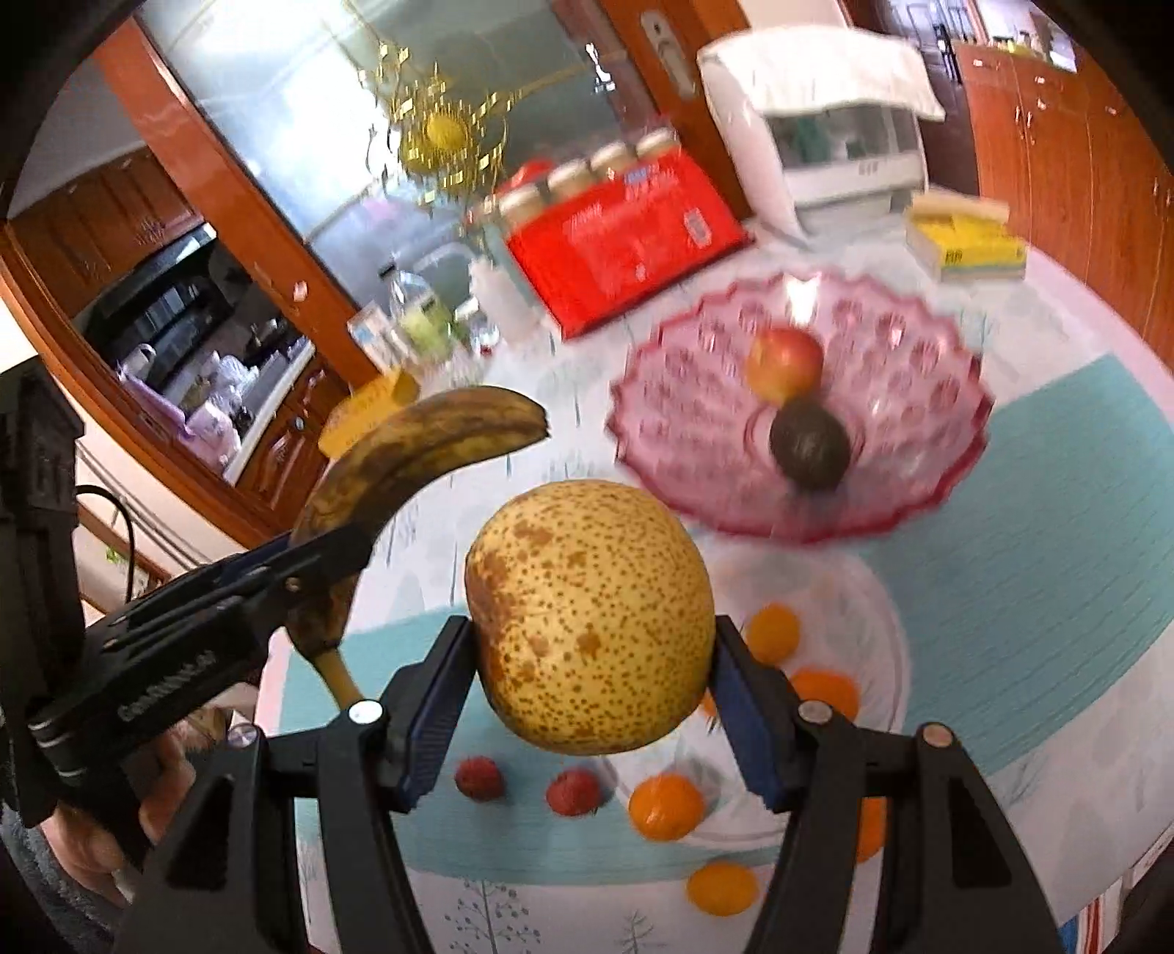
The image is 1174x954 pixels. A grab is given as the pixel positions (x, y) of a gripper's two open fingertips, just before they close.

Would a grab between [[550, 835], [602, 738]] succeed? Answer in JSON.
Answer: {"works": true}

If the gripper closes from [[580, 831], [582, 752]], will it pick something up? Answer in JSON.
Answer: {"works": true}

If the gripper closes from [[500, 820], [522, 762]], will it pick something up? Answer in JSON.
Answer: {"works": false, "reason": "slips"}

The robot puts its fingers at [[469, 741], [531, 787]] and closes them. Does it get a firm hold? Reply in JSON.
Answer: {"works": false, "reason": "slips"}

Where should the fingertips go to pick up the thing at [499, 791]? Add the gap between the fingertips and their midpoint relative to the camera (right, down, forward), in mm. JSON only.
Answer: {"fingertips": [[484, 816], [491, 743]], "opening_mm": 54, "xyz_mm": [-69, 188, 260]}

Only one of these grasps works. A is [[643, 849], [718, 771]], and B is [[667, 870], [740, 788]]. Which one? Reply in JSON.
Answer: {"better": "A", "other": "slips"}

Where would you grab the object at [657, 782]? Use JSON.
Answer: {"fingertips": [[666, 757], [682, 853]]}

